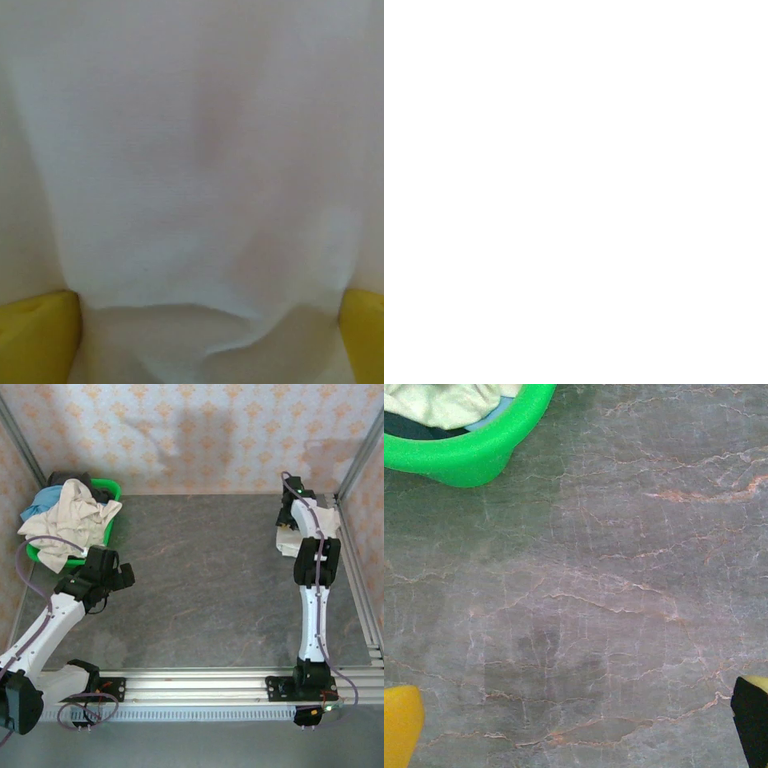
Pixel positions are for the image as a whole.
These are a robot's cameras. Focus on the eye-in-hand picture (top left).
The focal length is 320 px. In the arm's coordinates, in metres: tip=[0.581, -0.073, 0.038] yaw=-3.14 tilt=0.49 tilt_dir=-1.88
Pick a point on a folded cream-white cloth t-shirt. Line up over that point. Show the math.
Folded cream-white cloth t-shirt: pixel (205, 137)
Spot straight below the gripper: (210, 304)
Error right in the picture ≈ -0.003 m
Error up in the picture ≈ 0.047 m
Picture right, in the arm's axes = (cos(yaw), sin(yaw)) = (cos(-3.14), sin(-3.14)) = (-1.000, -0.002)
Picture up, in the arm's axes = (-sin(yaw), cos(yaw)) = (0.002, -1.000)
Move = error right × picture right + error up × picture up = -0.003 × (-1.000, -0.002) + 0.047 × (0.002, -1.000) = (0.003, -0.047) m
New position = tip + move = (0.581, -0.073) + (0.003, -0.047) = (0.584, -0.120) m
Distance to move = √(0.003² + (-0.047)²) = 0.047 m
Lined up before the move (within 0.02 m)? 0.047 ≥ 0.02, so no
